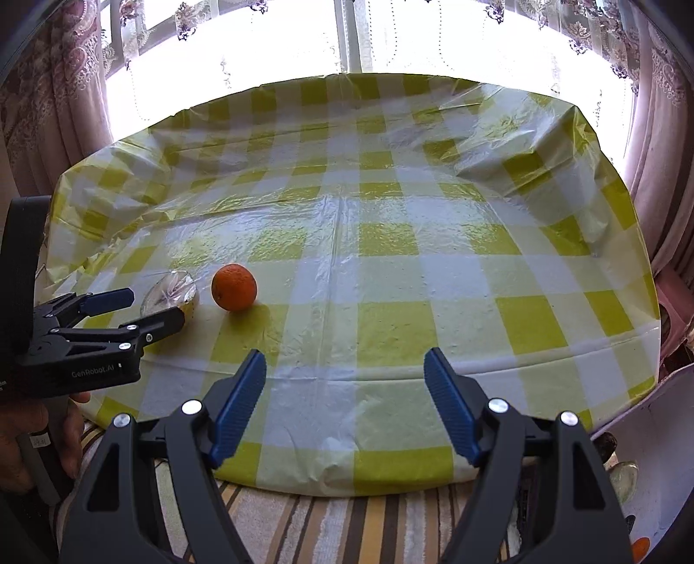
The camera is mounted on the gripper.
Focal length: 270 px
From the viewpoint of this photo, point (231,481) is 12.2 centimeters away.
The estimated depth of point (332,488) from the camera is 11.9 centimeters.
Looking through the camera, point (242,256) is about 26.8 centimeters away.
